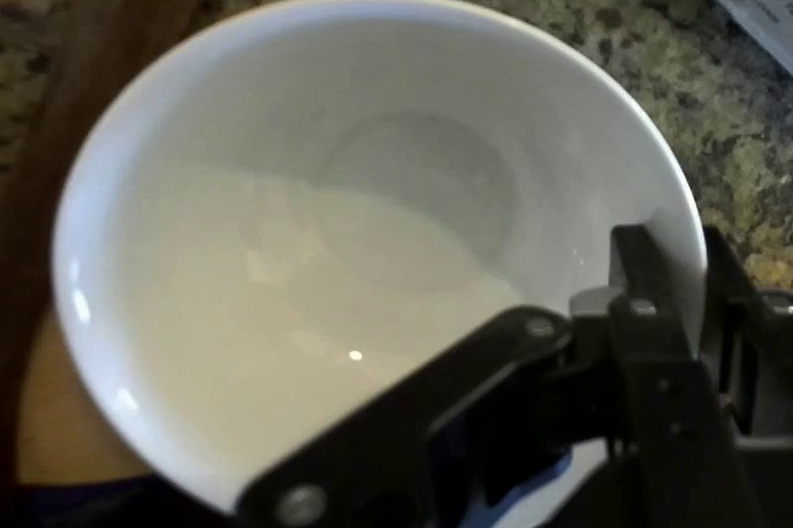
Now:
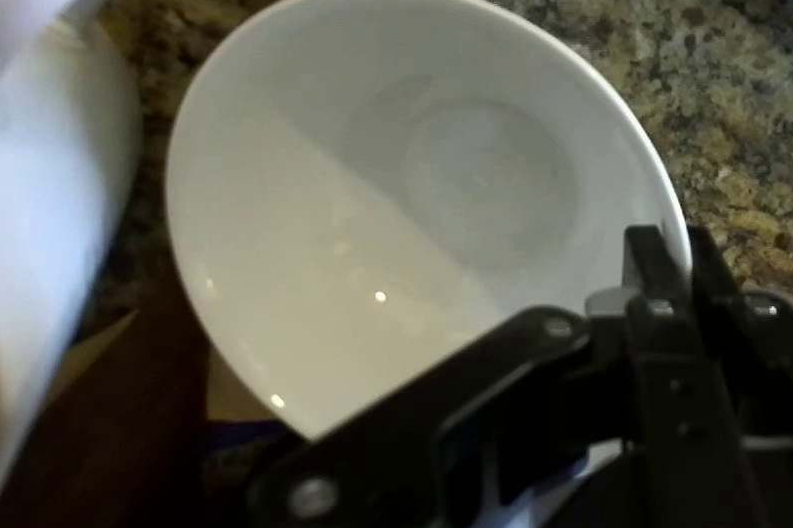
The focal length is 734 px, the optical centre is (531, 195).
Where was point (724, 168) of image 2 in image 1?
hidden
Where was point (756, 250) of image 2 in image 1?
hidden
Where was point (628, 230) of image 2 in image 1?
moved
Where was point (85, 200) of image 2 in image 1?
out of view
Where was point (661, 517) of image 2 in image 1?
on the gripper
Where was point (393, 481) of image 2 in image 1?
on the gripper
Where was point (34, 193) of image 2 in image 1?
out of view
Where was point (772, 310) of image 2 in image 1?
on the gripper
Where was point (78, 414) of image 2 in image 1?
out of view
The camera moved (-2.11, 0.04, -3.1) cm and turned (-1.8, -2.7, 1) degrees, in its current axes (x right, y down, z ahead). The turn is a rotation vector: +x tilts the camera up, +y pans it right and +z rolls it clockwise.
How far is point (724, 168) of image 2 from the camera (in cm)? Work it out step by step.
Match in image 1: hidden, so can't triangulate
Depth ≈ 26.8 cm
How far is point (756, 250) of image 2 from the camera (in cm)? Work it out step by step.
Match in image 1: hidden, so can't triangulate
Depth ≈ 28.9 cm
